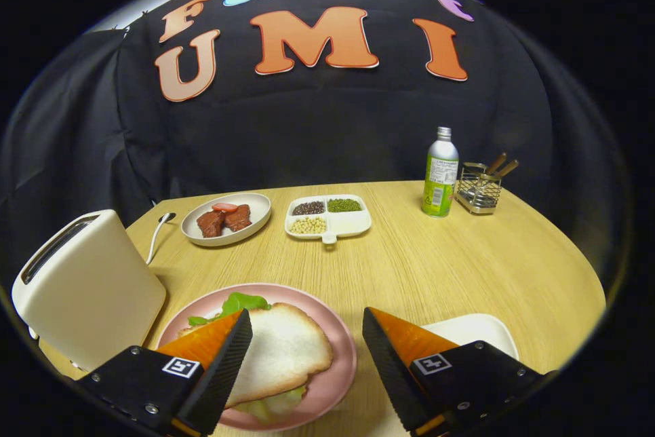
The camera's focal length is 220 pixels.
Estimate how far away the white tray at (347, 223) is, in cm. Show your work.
True size: about 17.3 cm
Edge pixels: (284, 222), (370, 216)
Size in pixels = sqrt((370 - 284)^2 + (222 - 216)^2) = 86 px
Distance = focal length * true size / size in pixels = 220 * 17.3 / 86 = 44.3 cm
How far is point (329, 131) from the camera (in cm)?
63.1
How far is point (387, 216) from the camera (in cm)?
45.4
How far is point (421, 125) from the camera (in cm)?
55.9
